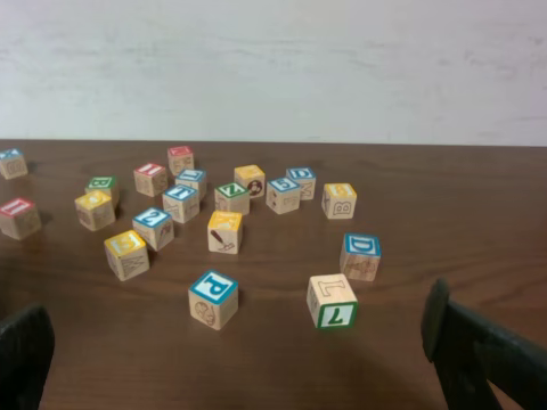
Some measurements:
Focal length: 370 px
In this picture, how far from the camera is the green-lettered block located at column 332, row 302? Measure in inches.
11.4 inches

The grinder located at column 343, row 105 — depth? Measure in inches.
There isn't a grinder in this view.

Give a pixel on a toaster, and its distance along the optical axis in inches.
This image doesn't seem to have a toaster in it.

What distance is there between the point at column 442, row 237 and the point at column 8, row 182? Measure in inches.
21.7 inches

Quick one: depth of the point at column 308, row 34? Measure in inches.
21.5 inches

